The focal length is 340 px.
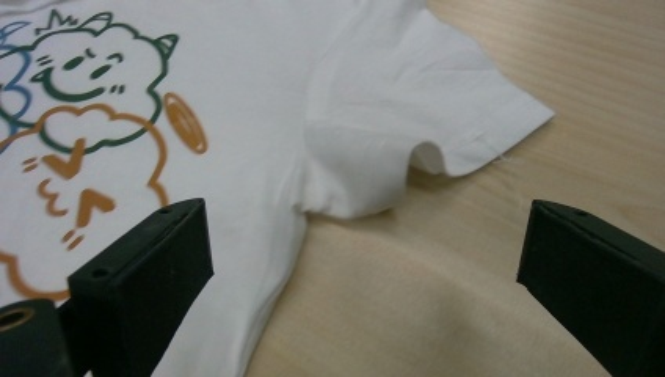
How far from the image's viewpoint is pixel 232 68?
18.9 centimetres

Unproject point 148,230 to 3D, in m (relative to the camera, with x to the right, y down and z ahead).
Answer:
(-0.038, 0.009, 0.070)

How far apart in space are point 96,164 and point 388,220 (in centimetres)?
14.0

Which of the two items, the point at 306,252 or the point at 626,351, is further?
the point at 306,252

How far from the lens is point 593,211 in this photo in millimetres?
146

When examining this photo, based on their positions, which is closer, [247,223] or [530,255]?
[530,255]

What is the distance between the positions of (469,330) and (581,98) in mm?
136

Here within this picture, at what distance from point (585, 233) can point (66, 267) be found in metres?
0.177

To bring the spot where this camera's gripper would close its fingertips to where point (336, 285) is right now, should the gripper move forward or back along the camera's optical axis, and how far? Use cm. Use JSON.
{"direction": "forward", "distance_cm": 2.1}

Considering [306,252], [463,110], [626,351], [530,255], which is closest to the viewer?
[626,351]

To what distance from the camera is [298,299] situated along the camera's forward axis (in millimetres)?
131

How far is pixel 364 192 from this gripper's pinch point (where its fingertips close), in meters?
0.034

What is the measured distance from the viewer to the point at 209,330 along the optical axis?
0.125m

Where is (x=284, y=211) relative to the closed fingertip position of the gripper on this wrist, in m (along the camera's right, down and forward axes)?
(-0.029, 0.003, 0.031)

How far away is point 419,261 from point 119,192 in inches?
5.35

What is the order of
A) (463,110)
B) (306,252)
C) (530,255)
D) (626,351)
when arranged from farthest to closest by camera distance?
(463,110) → (306,252) → (530,255) → (626,351)

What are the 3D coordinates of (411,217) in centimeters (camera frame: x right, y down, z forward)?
(3.4, 1.3, 14.6)

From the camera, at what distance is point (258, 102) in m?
0.176

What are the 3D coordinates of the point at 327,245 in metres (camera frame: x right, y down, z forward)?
(-0.002, 0.024, 0.141)

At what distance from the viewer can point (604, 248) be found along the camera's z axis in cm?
6.4

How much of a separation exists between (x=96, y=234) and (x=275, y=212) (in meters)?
0.078

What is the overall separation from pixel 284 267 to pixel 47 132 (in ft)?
0.476

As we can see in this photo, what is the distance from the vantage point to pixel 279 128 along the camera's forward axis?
0.549 feet

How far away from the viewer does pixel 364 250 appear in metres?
0.140

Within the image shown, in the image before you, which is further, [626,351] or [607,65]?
[607,65]

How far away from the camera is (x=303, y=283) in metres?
0.134

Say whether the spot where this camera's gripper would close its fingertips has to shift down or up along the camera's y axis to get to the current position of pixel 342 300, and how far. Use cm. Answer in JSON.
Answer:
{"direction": "down", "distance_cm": 3.7}
